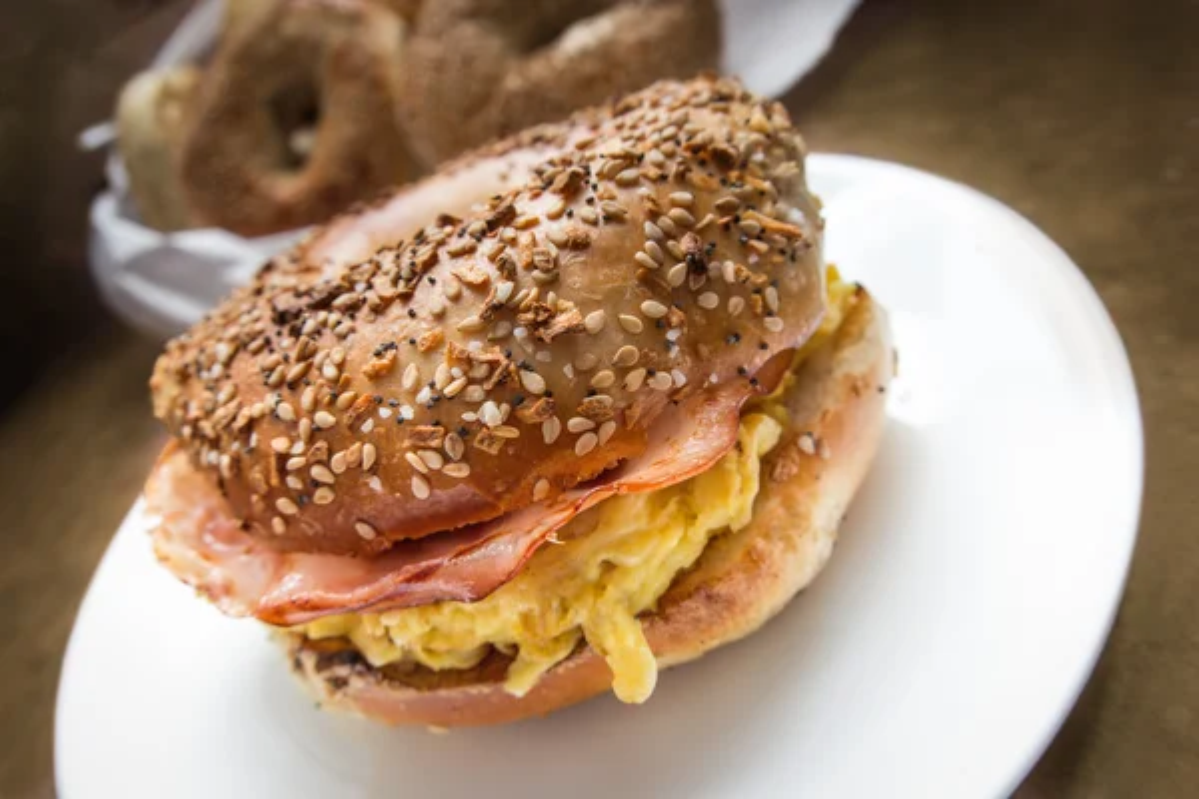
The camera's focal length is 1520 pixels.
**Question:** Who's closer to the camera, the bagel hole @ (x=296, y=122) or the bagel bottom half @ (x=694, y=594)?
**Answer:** Closer: the bagel bottom half

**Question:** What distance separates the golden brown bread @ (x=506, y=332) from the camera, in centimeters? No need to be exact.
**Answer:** Roughly 22 centimeters from the viewpoint.

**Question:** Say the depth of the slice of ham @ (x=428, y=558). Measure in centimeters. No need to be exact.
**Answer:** Looks like 23 centimeters.

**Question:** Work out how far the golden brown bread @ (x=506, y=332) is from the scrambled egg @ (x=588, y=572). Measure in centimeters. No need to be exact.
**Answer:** That's roughly 4 centimeters.

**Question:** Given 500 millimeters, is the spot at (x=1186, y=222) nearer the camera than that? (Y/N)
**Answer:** Y.

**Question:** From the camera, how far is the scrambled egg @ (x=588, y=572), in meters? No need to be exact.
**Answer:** The depth is 0.23 meters.

